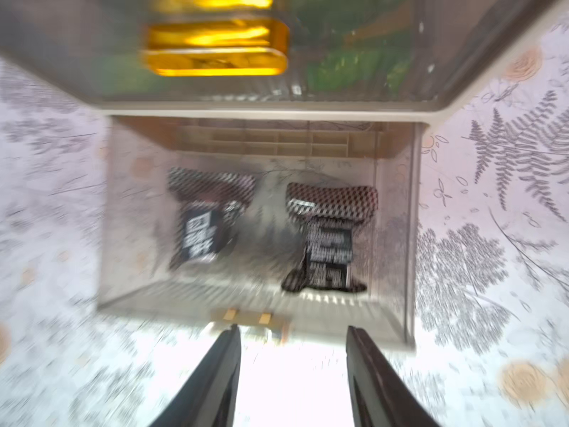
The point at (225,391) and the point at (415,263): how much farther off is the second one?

10.2 centimetres

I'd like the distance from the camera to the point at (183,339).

21.1 centimetres

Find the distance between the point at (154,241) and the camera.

22.4 centimetres

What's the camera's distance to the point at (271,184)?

21.1 centimetres

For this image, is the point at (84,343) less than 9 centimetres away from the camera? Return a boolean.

false

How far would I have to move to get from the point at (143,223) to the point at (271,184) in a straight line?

12.5 centimetres

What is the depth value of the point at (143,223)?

22.7 centimetres

